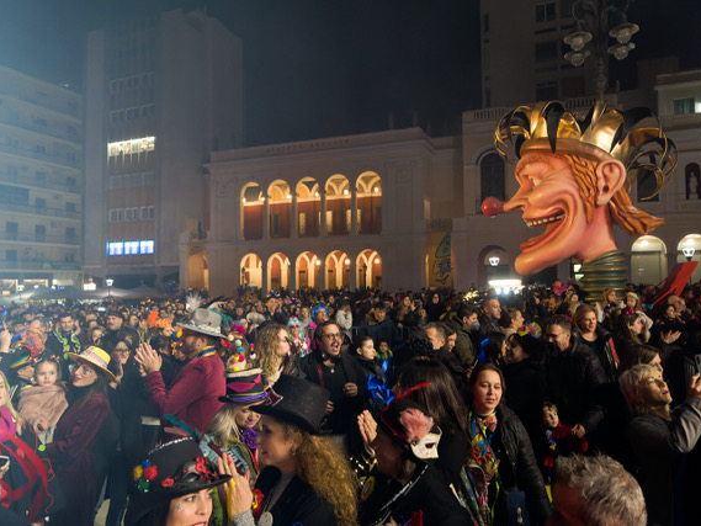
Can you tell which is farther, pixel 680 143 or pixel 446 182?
pixel 446 182

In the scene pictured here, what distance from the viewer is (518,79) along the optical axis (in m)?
37.1

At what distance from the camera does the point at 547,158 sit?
39.8ft

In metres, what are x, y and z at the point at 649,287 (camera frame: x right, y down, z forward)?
(9.47, 0.78, 16.34)

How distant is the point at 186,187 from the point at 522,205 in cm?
3733

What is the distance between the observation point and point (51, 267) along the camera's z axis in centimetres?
4572

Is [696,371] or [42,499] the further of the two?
[696,371]

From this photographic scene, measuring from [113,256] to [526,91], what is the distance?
36.6 metres

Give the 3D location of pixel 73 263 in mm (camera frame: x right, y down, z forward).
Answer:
(-25617, 3, 47970)

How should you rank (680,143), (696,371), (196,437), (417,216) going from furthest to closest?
(417,216) > (680,143) > (696,371) > (196,437)

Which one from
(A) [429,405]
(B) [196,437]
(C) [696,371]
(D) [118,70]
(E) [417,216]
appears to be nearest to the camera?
(A) [429,405]

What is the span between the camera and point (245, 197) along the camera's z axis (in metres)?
41.3

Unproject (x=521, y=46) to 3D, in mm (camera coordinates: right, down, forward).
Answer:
(12186, -15422, 36800)

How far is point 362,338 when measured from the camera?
5.54 meters

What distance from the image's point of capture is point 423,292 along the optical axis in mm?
24565

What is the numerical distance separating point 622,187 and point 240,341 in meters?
9.99

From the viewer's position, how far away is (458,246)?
101 ft

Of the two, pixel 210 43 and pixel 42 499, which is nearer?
pixel 42 499

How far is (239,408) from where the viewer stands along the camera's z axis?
336 centimetres

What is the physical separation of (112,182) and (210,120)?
10.3 meters

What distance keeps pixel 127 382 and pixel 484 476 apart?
9.93 feet

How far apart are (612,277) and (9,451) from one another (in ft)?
39.2

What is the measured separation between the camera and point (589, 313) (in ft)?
18.1
